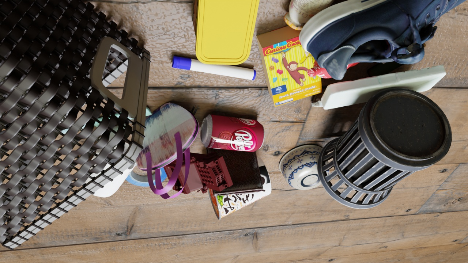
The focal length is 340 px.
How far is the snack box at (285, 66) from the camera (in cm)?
57.3
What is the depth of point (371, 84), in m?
0.584
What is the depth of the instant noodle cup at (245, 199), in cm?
72.4
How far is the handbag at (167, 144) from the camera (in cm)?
57.6
